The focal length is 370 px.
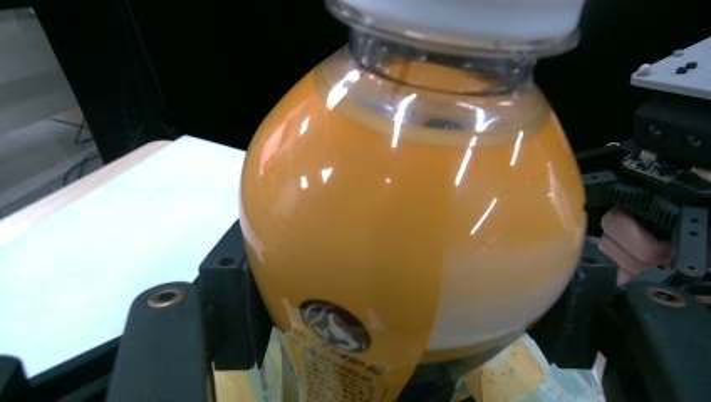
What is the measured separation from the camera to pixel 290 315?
0.223ft

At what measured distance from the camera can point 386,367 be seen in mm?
67

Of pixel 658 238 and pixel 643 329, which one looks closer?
pixel 643 329

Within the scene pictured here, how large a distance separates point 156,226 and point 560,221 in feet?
1.232

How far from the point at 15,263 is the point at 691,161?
490 millimetres

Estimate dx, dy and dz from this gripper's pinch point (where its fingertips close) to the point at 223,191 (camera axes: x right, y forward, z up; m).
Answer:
(-0.159, 0.299, 0.018)

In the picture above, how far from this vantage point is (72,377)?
63 mm

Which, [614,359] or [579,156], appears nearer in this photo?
[614,359]

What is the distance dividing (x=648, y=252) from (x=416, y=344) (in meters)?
0.235

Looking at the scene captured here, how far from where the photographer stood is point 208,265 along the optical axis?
75 millimetres

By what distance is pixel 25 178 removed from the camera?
4.835 feet

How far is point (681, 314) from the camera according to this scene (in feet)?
0.205

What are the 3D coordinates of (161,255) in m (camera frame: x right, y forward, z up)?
(-0.176, 0.329, -0.049)

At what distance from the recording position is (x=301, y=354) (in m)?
0.074

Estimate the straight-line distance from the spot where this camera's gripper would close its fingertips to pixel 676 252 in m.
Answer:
0.158

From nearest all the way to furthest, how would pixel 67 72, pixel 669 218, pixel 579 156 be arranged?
1. pixel 669 218
2. pixel 579 156
3. pixel 67 72

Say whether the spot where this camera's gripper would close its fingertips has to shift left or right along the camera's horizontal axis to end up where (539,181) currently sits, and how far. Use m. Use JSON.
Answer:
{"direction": "right", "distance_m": 0.021}

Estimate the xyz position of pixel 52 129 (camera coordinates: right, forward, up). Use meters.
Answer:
(-1.481, 1.763, 0.350)

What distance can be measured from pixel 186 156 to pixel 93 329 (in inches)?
9.86

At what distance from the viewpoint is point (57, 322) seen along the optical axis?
267mm

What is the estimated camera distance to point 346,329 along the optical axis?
0.209ft

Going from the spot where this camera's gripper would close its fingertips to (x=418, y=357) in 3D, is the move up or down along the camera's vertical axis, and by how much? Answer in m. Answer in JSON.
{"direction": "down", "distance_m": 0.020}

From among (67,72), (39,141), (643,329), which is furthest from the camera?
(39,141)

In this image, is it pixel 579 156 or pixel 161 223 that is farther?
pixel 161 223

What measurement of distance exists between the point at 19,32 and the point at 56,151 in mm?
560

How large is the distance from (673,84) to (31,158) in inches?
83.42

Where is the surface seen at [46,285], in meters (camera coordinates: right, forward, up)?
(-0.250, 0.292, -0.068)
